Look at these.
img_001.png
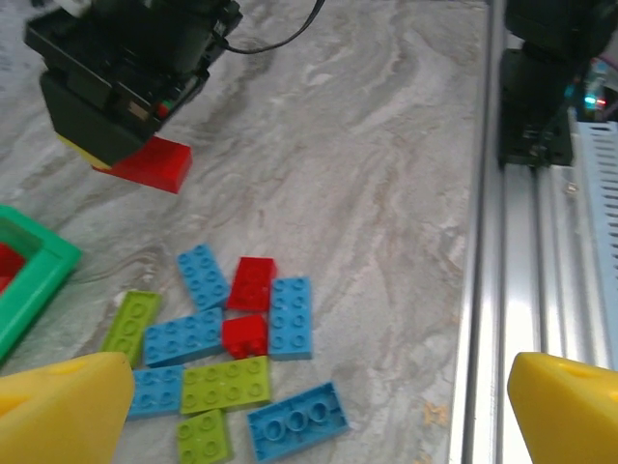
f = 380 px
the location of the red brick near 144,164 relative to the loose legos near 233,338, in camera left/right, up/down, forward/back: 58 mm to the left, 126 mm up and 19 mm back
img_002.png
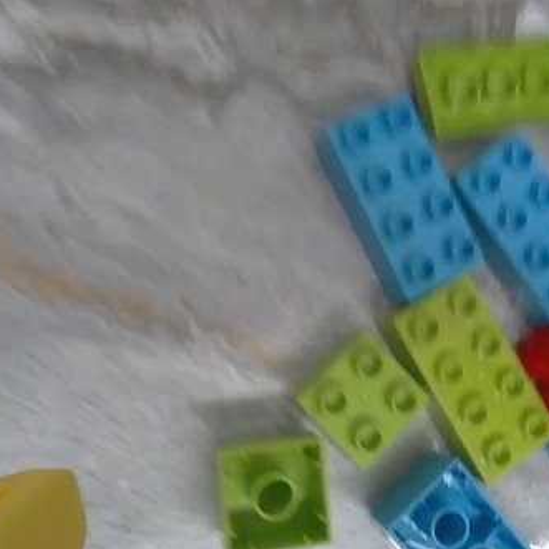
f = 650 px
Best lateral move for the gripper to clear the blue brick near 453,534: left.
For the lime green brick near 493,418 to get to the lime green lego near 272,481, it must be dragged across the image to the left.
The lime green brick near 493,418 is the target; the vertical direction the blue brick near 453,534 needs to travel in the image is up.
